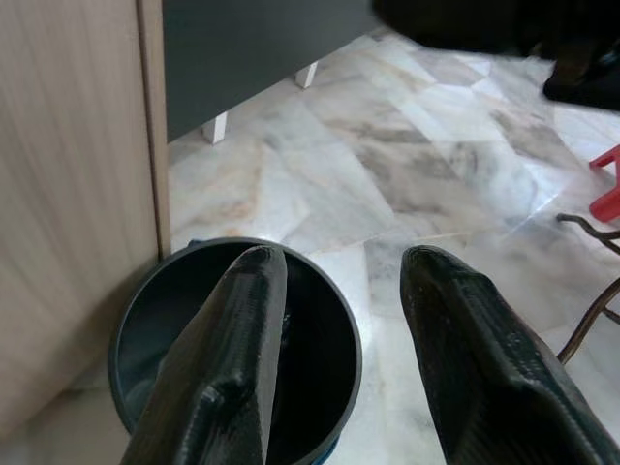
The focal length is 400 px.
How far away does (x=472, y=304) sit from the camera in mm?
69

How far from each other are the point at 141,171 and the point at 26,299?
153 mm

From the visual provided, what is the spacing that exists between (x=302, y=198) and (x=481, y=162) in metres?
0.673

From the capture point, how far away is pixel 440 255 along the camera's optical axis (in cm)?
9.1

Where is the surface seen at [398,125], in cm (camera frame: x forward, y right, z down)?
(125.3, 27.1, -34.1)

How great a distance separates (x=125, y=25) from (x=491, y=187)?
118.3 cm

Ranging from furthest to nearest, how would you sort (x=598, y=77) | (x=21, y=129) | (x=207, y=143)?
1. (x=207, y=143)
2. (x=21, y=129)
3. (x=598, y=77)

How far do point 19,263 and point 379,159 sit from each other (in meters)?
0.956

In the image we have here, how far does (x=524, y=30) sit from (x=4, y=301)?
1.331ft

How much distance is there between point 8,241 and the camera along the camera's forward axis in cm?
28.7

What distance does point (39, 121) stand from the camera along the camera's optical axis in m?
0.245

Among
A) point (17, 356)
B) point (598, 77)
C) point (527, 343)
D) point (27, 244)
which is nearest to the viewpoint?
point (527, 343)

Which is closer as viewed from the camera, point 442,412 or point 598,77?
point 442,412

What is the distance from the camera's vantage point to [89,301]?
0.444 m

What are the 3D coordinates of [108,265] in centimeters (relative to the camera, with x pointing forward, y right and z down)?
(42.7, -22.5, 3.7)

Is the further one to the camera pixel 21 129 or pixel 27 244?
pixel 27 244

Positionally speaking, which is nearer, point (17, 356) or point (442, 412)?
point (442, 412)

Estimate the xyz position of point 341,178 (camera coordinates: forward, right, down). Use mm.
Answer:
(1045, 73, -141)

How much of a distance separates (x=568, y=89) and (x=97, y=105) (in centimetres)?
28.2

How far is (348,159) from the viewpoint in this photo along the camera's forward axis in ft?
3.586

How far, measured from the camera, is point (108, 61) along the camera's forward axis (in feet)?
0.851

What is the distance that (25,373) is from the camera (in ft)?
1.410

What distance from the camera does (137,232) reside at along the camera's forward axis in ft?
1.415
